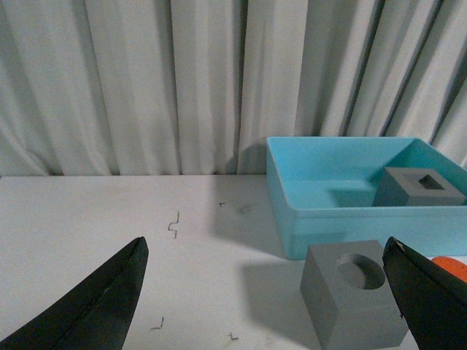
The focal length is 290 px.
- Relative to the gripper, where exactly is the round-recess cube at column 354, row 300: left/right, above/below, ahead/behind? I need it in centimeters.
- 10.9 cm right, 17.3 cm down, 10.7 cm forward
